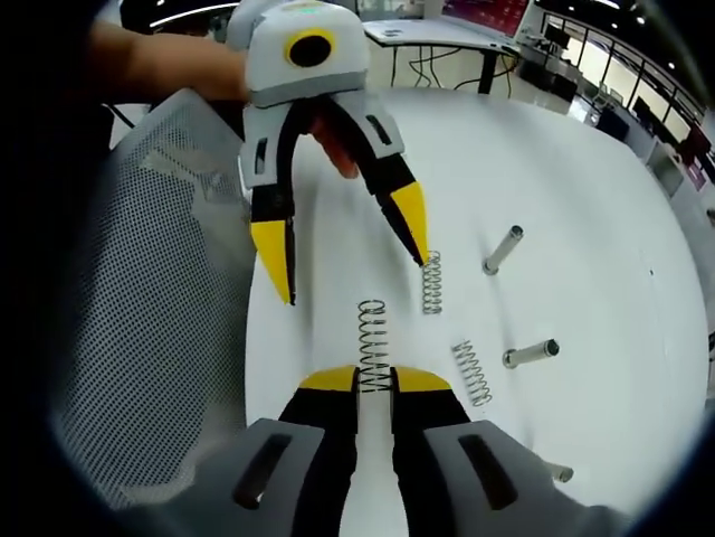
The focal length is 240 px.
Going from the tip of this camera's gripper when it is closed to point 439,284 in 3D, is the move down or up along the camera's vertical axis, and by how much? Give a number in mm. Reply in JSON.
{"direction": "up", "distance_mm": 45}

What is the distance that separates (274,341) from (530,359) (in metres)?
0.19

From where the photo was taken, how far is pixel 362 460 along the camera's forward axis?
5.10 inches

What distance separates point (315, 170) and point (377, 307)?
0.606 feet

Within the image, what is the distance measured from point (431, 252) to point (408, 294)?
46 millimetres

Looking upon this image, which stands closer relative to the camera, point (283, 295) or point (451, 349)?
point (283, 295)

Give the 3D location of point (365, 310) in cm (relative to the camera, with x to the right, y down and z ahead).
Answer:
(-0.1, 3.6, 18.2)

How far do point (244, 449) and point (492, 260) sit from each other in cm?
20.5

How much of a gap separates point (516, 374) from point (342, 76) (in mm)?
249

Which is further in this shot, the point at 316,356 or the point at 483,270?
the point at 483,270

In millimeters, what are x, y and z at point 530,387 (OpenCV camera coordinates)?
(136, 102, 143)

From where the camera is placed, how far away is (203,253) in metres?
0.19

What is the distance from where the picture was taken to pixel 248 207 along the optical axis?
24.5cm

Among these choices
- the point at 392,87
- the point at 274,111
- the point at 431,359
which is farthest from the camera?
the point at 392,87

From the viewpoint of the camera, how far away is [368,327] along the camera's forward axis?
0.18m

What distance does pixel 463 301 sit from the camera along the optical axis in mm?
185

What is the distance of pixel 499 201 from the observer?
0.773 ft

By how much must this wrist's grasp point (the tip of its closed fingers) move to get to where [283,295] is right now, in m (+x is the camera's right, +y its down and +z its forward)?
(-0.051, -0.044, 0.002)

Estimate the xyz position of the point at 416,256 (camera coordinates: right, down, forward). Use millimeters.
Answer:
(30, -5, 144)

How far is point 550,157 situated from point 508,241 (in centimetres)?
29.9

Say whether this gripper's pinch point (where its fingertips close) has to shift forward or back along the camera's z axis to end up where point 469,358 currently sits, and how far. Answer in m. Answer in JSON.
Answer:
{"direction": "forward", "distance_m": 0.036}

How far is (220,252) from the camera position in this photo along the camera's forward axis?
204mm

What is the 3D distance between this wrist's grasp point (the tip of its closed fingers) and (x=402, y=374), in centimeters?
3.2

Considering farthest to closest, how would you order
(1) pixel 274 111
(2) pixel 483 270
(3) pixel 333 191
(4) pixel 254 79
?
(3) pixel 333 191 → (2) pixel 483 270 → (1) pixel 274 111 → (4) pixel 254 79

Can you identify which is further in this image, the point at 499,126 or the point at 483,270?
the point at 499,126

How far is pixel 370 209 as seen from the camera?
235mm

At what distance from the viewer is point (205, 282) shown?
0.601 ft
